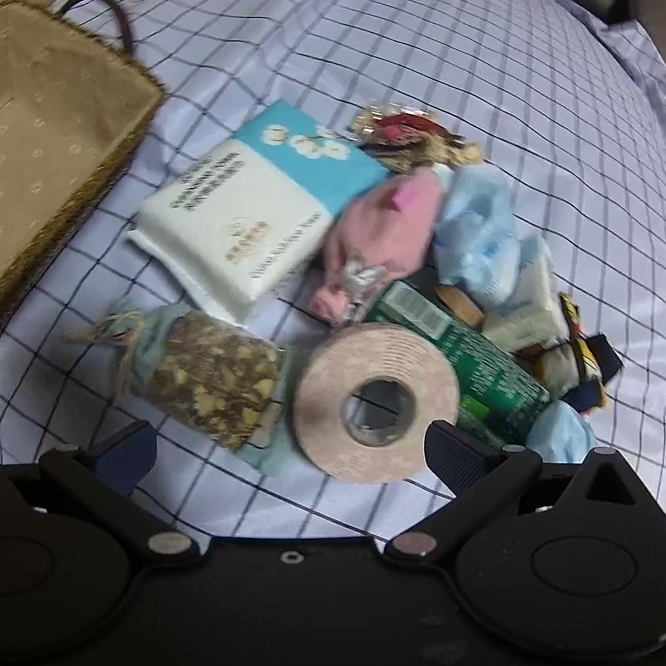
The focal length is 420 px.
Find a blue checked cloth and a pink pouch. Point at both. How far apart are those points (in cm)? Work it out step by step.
Blue checked cloth: at (481, 66), depth ≈ 34.7 cm
Pink pouch: at (378, 234), depth ≈ 23.0 cm
Difference across the image ≈ 26.6 cm
Depth difference = 34.7 - 23.0 = 11.7 cm
Distance = √(difference across the image² + depth difference²) = √(26.6² + 11.7²) = 29.1 cm
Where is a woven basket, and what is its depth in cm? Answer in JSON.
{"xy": [21, 271], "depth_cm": 17.9}
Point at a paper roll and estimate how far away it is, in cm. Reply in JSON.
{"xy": [373, 402], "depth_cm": 25.4}
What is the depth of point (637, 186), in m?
0.321
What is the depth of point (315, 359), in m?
0.203
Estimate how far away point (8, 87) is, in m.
0.242
